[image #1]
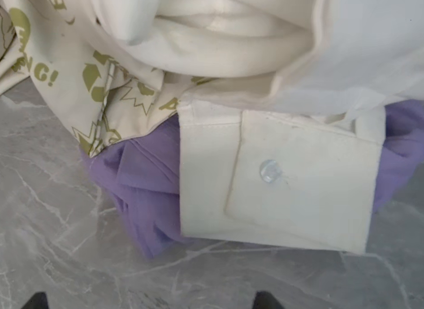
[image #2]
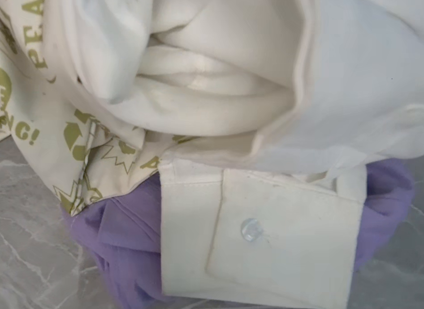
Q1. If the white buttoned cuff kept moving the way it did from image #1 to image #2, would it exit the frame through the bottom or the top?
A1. The bottom

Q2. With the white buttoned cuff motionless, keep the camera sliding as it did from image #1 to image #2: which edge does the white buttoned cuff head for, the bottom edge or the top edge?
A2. The bottom edge

